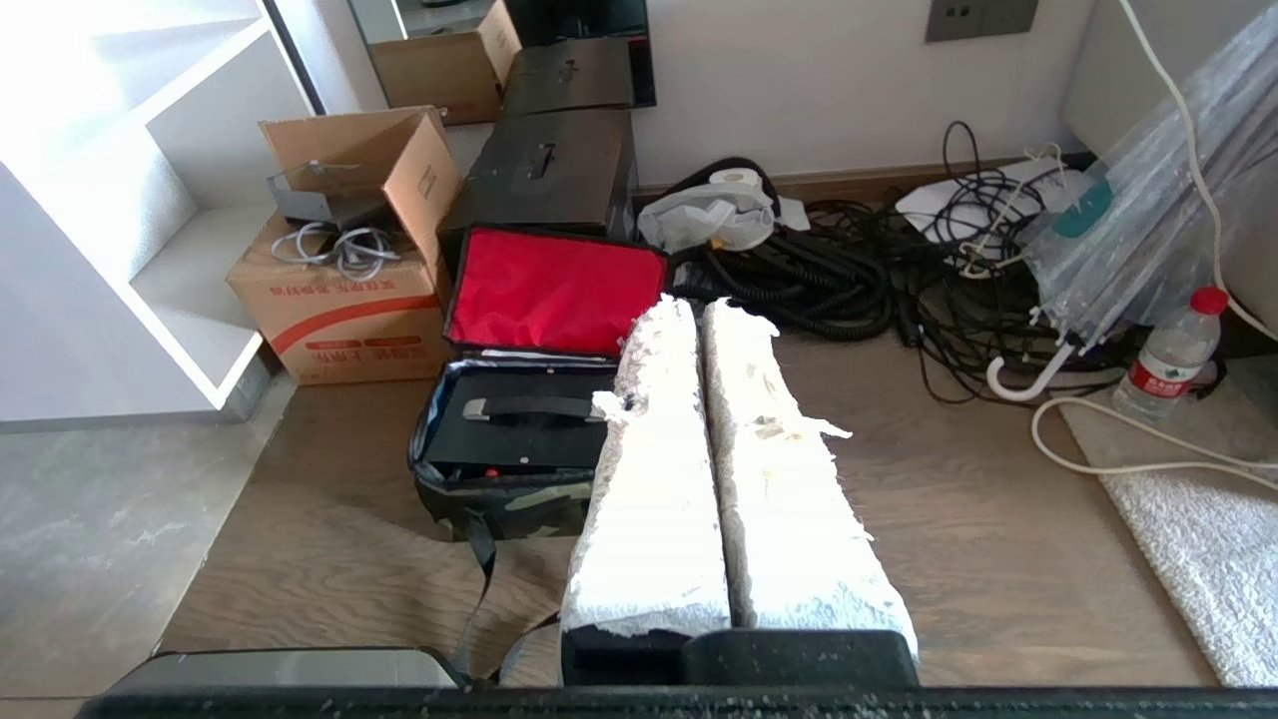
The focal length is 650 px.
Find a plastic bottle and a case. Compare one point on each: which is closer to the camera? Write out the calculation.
Plastic bottle: pixel (1182, 341), depth ~ 78.1 cm
Case: pixel (552, 293), depth ~ 89.0 cm
Depths: 78.1 < 89.0
Answer: plastic bottle
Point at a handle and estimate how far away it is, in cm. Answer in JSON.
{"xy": [485, 407], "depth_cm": 81.5}
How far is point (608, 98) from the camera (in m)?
1.190
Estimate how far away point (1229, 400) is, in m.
0.882
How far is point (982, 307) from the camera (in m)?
1.046
